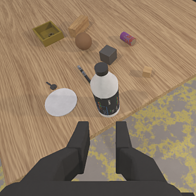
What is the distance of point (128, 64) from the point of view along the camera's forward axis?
584 millimetres

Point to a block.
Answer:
[147,72]

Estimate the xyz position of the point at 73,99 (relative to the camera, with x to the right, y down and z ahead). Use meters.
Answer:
(-0.078, 0.006, 0.533)

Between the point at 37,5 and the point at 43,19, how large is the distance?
13.4 cm

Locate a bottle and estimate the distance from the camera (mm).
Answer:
(105,90), 372 mm

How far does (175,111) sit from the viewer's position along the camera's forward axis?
4.117 feet

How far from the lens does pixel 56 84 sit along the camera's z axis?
583mm

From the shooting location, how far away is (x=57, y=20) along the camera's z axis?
2.582 ft

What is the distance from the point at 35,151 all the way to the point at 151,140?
0.92m

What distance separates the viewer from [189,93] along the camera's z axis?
1.32m

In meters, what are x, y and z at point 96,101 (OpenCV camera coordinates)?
(-0.002, 0.010, 0.428)

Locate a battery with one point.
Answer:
[128,38]

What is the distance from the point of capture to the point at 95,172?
112.5cm

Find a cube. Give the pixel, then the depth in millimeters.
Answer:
[108, 54], 560 millimeters

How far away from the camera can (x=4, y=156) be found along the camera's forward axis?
18.68 inches

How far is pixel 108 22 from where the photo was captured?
2.397 feet

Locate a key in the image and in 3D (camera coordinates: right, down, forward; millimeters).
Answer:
(52,86), at (-154, -39, 575)

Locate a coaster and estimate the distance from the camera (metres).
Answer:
[61, 102], 0.535 metres
